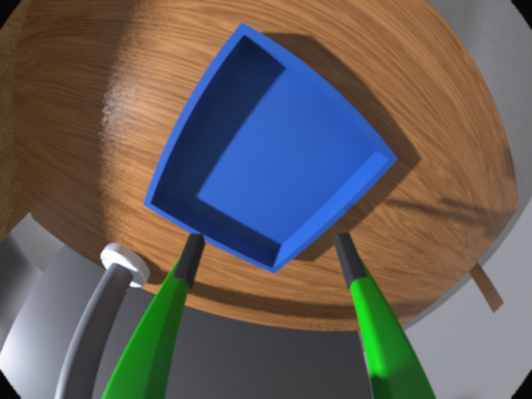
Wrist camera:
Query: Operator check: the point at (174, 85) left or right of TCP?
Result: left
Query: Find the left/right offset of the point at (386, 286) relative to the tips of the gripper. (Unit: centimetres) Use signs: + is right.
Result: 22.1
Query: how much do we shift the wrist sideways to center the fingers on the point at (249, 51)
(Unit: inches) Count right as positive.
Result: -0.6
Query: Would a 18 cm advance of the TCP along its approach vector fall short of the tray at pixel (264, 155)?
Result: no
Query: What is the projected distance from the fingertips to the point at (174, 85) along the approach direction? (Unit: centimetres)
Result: 8.7
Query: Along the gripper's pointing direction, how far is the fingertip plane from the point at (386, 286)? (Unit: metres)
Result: 0.080
